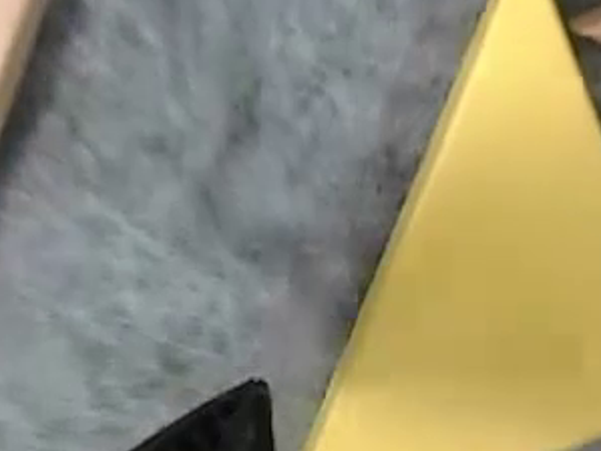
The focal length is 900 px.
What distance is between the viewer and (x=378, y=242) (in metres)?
0.133

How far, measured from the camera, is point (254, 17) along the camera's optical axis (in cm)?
12.3

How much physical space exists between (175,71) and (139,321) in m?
0.039

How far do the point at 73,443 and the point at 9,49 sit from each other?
0.066 m

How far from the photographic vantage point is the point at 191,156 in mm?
130

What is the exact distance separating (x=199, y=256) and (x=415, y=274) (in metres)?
0.033

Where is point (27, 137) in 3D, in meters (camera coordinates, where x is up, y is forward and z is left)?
(0.012, 0.130, 0.038)

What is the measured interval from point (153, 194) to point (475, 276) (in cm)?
4.7

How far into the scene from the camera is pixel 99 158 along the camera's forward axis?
5.14 inches

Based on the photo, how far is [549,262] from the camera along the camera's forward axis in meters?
0.123

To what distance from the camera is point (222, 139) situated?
12.9cm

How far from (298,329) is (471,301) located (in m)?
0.028

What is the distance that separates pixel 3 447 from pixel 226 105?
0.069 m

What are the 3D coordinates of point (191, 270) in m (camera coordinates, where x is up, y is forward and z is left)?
(-0.007, 0.136, 0.016)

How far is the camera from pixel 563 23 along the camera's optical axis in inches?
4.74

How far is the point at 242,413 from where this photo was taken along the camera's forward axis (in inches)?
4.49

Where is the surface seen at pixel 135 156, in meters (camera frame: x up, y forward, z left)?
(0.010, 0.130, 0.023)

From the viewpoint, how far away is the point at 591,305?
0.125m
